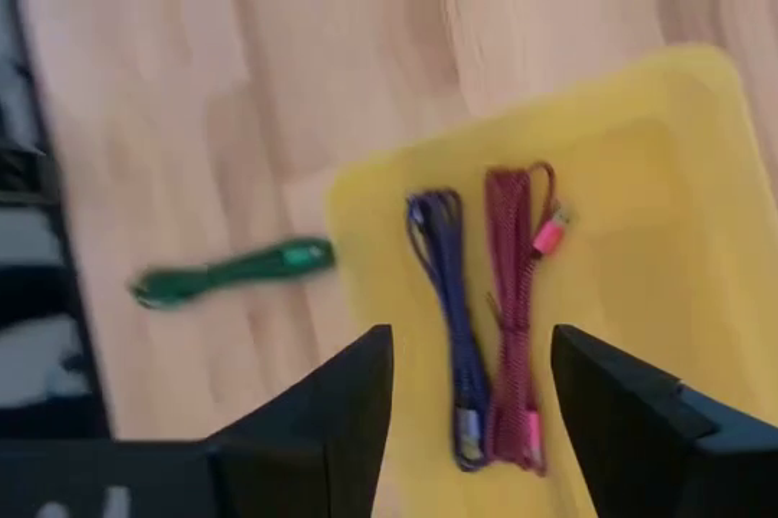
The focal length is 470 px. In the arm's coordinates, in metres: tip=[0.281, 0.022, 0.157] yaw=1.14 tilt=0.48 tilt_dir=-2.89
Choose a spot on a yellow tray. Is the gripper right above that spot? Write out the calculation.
Yellow tray: pixel (666, 274)
Going straight down, the gripper lands at: (544, 298)
Offset right in the picture ≈ 0.063 m
Offset up in the picture ≈ 0.014 m
Picture right, in the arm's axes = (cos(yaw), sin(yaw)) = (cos(1.14), sin(1.14)) = (0.418, 0.909)
Picture up, in the arm's axes = (-sin(yaw), cos(yaw)) = (-0.909, 0.418)
Move = offset right * picture right + offset up * picture up = 0.063 * (0.418, 0.909) + 0.014 * (-0.909, 0.418) = (0.014, 0.063) m
Target = tip + move = (0.281, 0.022) + (0.014, 0.063) = (0.295, 0.085) m
Distance to move = sqrt(0.014^2 + 0.063^2) = 0.065 m
Lined up (within 0.02 m)? 0.065 >= 0.02, so no
